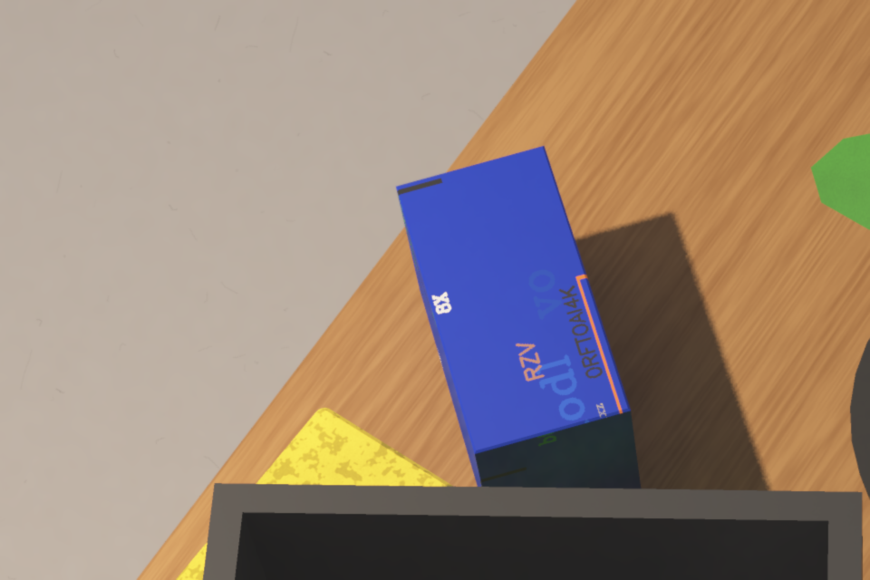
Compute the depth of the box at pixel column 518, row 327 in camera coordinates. approximately 1.2 meters
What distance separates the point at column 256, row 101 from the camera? approximately 2.4 meters
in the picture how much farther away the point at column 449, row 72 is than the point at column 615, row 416 approximately 1.3 meters
